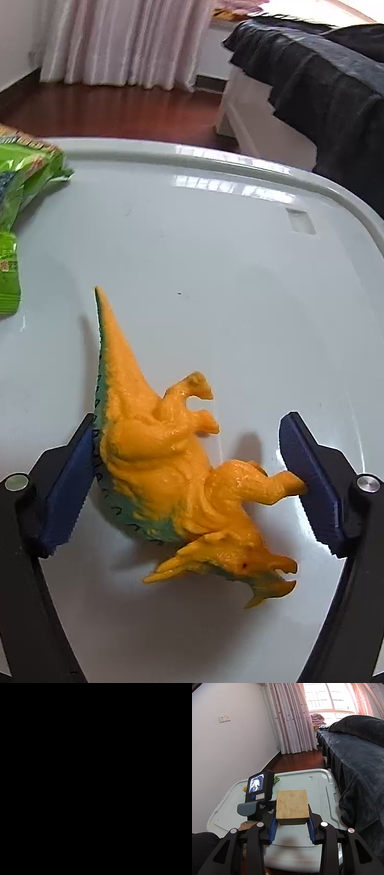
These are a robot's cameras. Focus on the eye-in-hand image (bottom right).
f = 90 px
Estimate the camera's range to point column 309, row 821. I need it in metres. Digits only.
0.081
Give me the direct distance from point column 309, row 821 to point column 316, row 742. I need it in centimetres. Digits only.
207.1
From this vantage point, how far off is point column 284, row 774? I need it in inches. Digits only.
20.1
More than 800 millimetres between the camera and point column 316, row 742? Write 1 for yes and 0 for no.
1
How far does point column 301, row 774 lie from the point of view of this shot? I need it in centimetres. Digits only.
47.5
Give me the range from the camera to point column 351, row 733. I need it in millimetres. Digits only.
418
